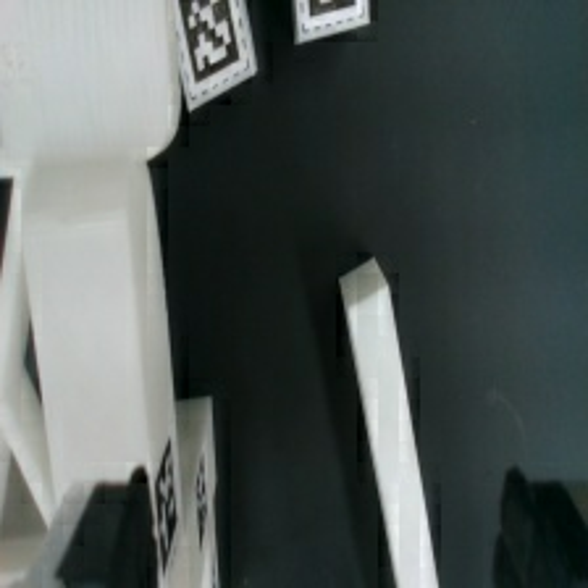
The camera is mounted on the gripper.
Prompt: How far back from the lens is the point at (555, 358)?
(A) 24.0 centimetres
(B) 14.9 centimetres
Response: A

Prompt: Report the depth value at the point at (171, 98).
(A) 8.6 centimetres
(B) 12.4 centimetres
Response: B

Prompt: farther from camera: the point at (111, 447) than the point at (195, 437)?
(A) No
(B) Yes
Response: A

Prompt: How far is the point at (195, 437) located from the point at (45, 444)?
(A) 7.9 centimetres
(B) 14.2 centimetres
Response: A

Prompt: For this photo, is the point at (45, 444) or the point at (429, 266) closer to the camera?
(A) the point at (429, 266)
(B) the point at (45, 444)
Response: B

